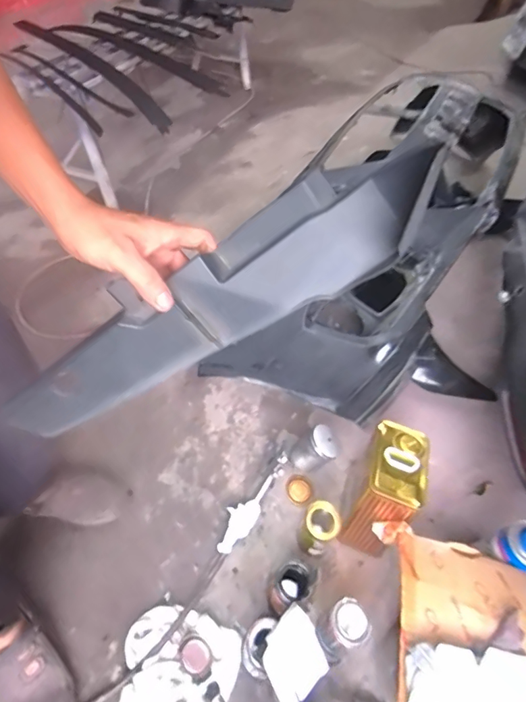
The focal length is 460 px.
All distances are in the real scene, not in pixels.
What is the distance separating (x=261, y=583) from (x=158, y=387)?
538mm

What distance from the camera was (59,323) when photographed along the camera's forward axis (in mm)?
1616

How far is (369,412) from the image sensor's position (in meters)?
1.24

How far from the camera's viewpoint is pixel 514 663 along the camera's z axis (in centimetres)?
79.7

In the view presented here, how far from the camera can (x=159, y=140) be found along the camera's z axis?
2.15m

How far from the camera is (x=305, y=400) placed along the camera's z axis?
122.1 cm

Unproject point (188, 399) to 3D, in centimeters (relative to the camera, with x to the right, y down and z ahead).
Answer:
(-20.8, 12.7, 127.3)

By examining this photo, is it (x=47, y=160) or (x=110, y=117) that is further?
(x=110, y=117)

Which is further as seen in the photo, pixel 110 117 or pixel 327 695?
pixel 110 117

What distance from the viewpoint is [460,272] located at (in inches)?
59.82

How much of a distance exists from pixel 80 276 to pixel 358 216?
1.51 metres

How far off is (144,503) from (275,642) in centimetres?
41.6

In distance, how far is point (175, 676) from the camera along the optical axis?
34.45 inches

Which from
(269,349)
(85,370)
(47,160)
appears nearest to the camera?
(47,160)

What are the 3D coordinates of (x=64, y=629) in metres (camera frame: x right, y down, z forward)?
(-0.393, 0.540, 0.943)

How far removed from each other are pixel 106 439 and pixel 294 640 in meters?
0.61

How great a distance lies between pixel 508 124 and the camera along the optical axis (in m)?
1.51

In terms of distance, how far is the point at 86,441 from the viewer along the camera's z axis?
115.3 centimetres

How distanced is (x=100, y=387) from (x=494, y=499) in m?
1.04

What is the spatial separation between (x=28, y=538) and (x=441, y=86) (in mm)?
1760

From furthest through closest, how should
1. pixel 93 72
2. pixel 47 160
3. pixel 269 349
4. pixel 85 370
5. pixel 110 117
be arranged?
pixel 110 117 > pixel 93 72 > pixel 269 349 > pixel 85 370 > pixel 47 160

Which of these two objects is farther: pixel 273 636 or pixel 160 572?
pixel 160 572

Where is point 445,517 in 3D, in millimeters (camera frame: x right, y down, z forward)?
(425, 384, 1187)
